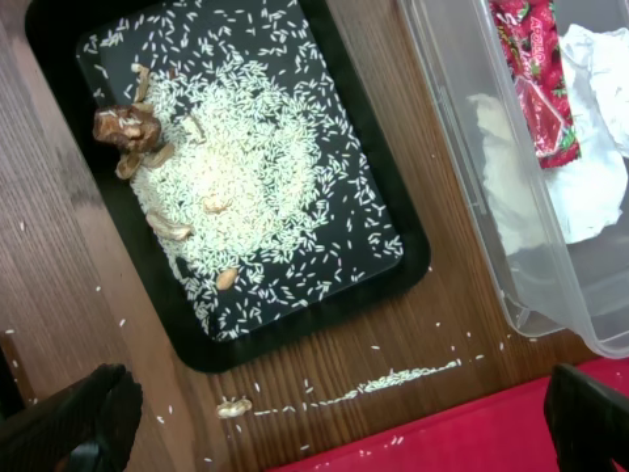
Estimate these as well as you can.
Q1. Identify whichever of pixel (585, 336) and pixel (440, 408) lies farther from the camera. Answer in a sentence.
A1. Looking at pixel (585, 336) and pixel (440, 408), the one further back is pixel (440, 408).

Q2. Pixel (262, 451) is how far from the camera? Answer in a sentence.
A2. Pixel (262, 451) appears at a camera distance of 336 millimeters.

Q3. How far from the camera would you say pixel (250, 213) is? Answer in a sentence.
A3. The range from the camera to pixel (250, 213) is 325 millimeters.

